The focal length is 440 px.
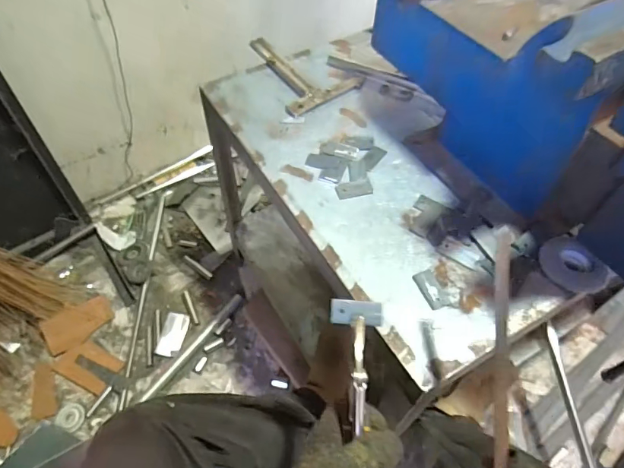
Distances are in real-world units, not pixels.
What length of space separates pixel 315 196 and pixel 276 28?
745 millimetres

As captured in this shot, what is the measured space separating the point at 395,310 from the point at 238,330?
1.998ft

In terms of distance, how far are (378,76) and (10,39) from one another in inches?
30.54

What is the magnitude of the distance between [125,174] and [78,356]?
53.5cm

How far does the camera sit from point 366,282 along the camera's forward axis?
0.53m

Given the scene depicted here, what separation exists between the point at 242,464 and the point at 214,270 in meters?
0.68

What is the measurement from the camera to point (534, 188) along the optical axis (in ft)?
1.76

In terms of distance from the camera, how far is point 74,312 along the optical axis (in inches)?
39.49

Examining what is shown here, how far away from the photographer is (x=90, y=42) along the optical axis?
3.166ft

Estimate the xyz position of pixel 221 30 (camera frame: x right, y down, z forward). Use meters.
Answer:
(-0.228, -0.512, 1.083)

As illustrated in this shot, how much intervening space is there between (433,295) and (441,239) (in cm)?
7.9

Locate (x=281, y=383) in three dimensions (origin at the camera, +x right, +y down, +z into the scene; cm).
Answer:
(-6.7, 32.6, 94.8)

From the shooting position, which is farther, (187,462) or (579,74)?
(187,462)

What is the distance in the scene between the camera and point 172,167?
4.300ft

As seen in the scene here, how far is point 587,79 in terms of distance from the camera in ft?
1.20

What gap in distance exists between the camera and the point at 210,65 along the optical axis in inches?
44.30

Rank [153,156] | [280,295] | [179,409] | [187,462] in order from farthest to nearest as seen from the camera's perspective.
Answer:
[153,156]
[280,295]
[179,409]
[187,462]

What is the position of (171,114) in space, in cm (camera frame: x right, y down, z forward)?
(-39.0, -33.1, 118.6)

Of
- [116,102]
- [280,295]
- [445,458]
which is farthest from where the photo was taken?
[116,102]

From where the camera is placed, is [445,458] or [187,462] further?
[445,458]

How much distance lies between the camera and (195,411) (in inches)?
18.79

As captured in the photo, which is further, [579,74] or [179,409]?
[179,409]

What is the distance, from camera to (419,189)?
61.0 centimetres
